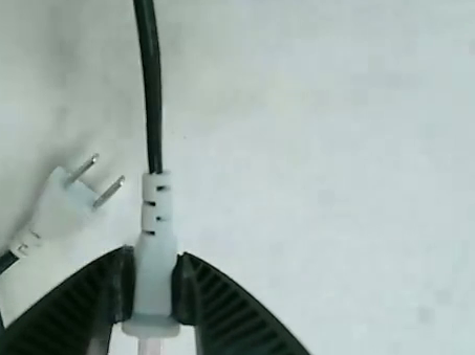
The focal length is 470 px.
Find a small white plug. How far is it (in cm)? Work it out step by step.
Pixel: (67, 203)
Edges: (43, 191), (81, 226)
Size in the image = √((81 − 43)² + (226 − 191)²) = 52 px
True size ≈ 1.9 cm
Distance from the camera = focal length × true size ÷ size in the image = 470 × 1.9 ÷ 52 = 17.2 cm
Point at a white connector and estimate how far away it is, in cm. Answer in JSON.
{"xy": [151, 324], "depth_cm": 12.7}
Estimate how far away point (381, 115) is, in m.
0.153
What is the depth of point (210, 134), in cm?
15.8
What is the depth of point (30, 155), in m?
0.162
